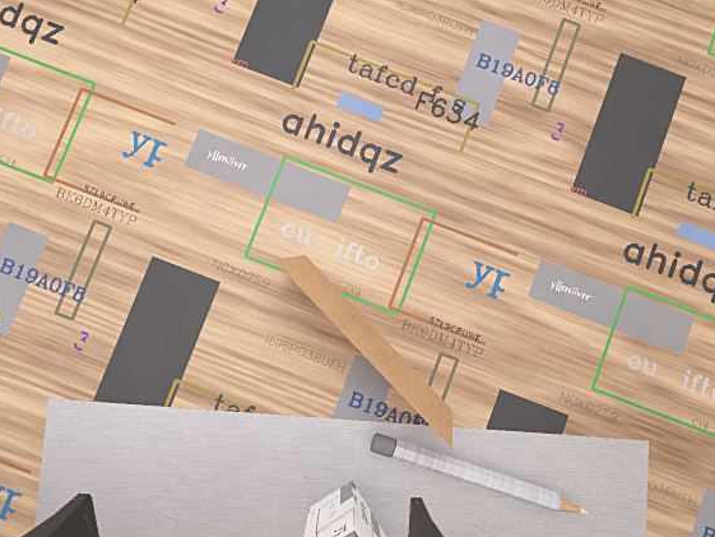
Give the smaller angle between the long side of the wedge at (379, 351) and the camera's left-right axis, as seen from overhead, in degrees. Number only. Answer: 46
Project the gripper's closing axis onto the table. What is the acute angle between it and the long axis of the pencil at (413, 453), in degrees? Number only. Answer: 18
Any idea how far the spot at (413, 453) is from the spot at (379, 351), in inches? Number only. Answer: 2.5
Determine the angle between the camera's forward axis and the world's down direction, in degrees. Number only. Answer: 8
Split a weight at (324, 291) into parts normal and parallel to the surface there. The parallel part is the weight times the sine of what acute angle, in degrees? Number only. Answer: 73
